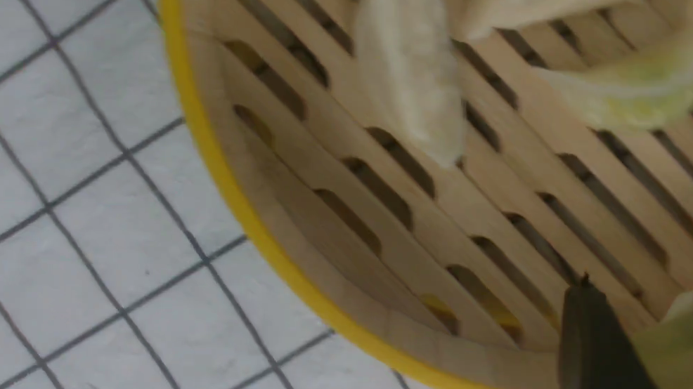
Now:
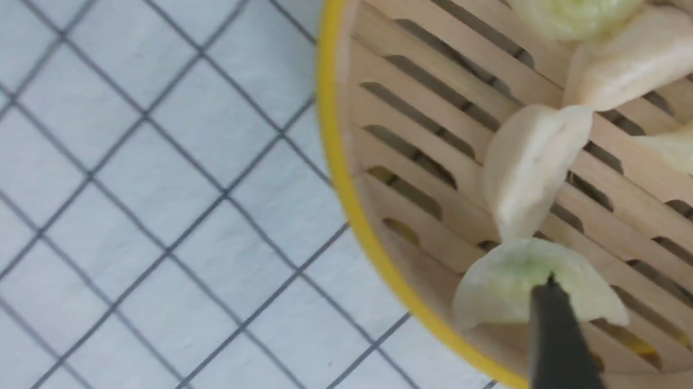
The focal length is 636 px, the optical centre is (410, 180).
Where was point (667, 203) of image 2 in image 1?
[560, 157]
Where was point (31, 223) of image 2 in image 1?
out of view
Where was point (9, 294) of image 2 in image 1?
out of view
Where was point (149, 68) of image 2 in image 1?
out of view
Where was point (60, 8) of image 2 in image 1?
out of view
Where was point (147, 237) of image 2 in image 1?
out of view
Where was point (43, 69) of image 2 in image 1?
out of view
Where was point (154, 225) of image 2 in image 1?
out of view
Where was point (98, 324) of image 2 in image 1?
out of view
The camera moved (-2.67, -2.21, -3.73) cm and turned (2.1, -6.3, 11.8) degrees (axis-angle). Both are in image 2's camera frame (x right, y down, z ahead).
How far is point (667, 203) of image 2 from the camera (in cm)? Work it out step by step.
Match in image 1: (560, 157)
Lens distortion: small
Corrected for the turn = (560, 157) rotated by (-2.1, 6.3, -11.8) degrees = (629, 141)
Disparity in y = 141 − 203 = -62 px
Pixels from centre = 141 − 180 = -39 px
Depth = (focal length × move down − pixels from centre × move ahead) / disparity = (636 × (-2.21) − (-39) × (-3.73)) / (-62) = (-1405.56 − 145.47) / (-62) = -1551.03 / (-62) = 25.0 cm
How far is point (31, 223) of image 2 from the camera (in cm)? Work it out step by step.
Match in image 1: out of view, so can't triangulate
Depth by eye ≈ 30.6 cm
